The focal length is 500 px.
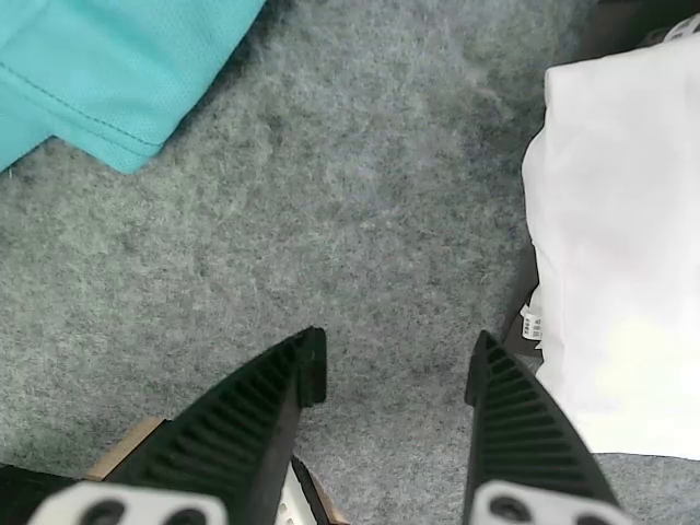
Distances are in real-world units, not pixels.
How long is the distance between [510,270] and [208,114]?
0.139 m

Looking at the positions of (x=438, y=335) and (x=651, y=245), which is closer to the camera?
(x=651, y=245)

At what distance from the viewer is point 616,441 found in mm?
207

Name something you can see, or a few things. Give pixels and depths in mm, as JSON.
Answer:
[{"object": "white shirt", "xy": [623, 242], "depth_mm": 171}, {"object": "teal shirt", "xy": [111, 66], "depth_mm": 175}]

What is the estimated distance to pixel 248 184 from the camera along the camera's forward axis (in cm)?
20.0

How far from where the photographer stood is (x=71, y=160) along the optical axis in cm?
19.7

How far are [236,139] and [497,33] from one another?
103mm

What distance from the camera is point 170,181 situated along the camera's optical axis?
0.200 m

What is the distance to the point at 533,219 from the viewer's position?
17.2 cm

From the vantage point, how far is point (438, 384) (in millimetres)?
237

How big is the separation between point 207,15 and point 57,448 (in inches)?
8.89

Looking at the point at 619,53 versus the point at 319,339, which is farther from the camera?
the point at 619,53

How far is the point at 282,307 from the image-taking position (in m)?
0.222

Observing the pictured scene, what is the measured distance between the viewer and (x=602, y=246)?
0.172m

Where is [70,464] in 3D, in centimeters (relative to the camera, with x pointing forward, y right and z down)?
(26.1, -14.5, 10.8)

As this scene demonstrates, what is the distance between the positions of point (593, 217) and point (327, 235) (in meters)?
0.100

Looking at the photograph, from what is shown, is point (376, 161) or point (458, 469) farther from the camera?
point (458, 469)

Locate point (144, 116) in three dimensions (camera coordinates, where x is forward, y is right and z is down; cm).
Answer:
(18.3, -7.4, -5.2)
